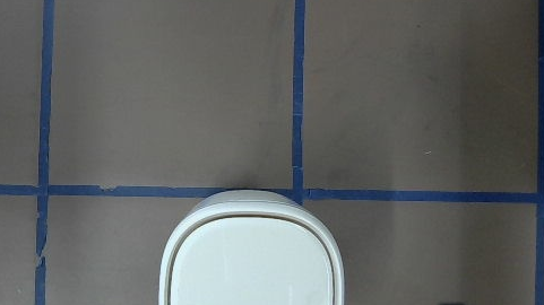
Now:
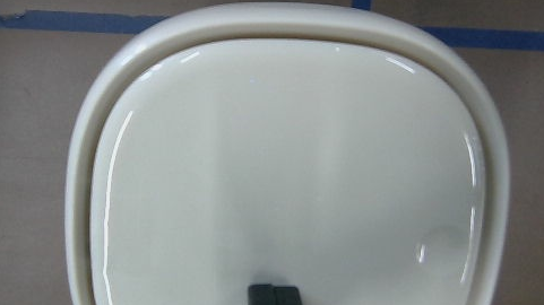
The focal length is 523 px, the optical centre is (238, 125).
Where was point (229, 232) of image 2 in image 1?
[227, 298]
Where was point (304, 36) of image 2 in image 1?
[255, 215]
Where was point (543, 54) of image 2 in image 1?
[400, 202]
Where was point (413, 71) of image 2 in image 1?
[298, 229]
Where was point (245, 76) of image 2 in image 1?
[232, 232]
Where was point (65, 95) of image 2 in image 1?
[135, 232]
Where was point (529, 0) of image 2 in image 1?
[388, 173]
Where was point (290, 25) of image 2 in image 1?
[249, 211]
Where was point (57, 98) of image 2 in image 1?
[131, 234]
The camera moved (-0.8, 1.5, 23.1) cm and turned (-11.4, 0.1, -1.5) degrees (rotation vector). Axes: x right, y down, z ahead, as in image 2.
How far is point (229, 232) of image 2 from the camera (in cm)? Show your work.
Same point in image 1: (227, 298)
Lens distortion: small
Corrected for the turn = (227, 298) rotated by (11.4, -0.1, 1.5) degrees = (224, 188)
Parallax in y = 188 - 232 = -44 px
Pixels from centre = 188 - 125 = 63 px
Depth = (focal length × move down - pixels from centre × move ahead) / parallax = (523 × 1.5 - 63 × 23.1) / (-44) = (784.5 - 1455.3) / (-44) = -670.8 / (-44) = 15.2 cm
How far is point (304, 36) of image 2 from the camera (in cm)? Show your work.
Same point in image 1: (255, 215)
Lens distortion: small
Corrected for the turn = (255, 215) rotated by (11.4, -0.1, 1.5) degrees = (253, 110)
Parallax in y = 110 - 36 = 74 px
Pixels from centre = 110 - 125 = -15 px
Depth = (focal length × move down - pixels from centre × move ahead) / parallax = (523 × 1.5 - (-15) × 23.1) / 74 = (784.5 - (-346.5)) / 74 = 1131 / 74 = 15.3 cm
